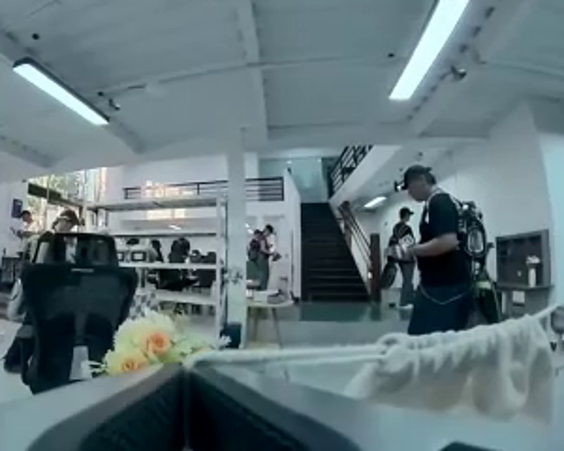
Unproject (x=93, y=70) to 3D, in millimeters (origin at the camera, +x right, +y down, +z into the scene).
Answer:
(-1702, -1545, 2092)

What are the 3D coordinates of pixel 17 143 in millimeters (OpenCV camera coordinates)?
(-3924, -1331, 2987)

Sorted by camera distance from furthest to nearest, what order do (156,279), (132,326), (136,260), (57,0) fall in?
(156,279) → (136,260) → (57,0) → (132,326)

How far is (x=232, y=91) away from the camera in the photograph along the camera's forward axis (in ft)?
9.593

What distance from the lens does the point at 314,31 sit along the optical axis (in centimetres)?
219.3

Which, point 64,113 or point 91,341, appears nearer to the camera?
point 91,341

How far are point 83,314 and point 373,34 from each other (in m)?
2.938

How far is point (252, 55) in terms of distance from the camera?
2149 millimetres

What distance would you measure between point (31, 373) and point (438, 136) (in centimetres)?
508.6

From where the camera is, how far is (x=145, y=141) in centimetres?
380.5

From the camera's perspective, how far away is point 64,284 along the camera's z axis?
92.5cm

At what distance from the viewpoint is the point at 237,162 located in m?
3.901

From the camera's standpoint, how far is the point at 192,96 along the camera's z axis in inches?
114.42

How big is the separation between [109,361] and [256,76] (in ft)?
8.670

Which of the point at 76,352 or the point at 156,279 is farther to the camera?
the point at 156,279

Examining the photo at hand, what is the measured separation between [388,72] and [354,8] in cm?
100.1

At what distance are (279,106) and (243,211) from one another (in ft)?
4.698

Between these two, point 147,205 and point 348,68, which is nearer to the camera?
point 348,68

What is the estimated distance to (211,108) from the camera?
3216 millimetres

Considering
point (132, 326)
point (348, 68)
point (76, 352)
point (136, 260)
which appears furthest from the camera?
point (136, 260)

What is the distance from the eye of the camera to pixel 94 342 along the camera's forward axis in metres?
1.020

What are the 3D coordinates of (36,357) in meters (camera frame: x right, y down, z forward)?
(-1.031, 0.617, 0.864)

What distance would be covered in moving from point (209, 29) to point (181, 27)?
23.0 centimetres
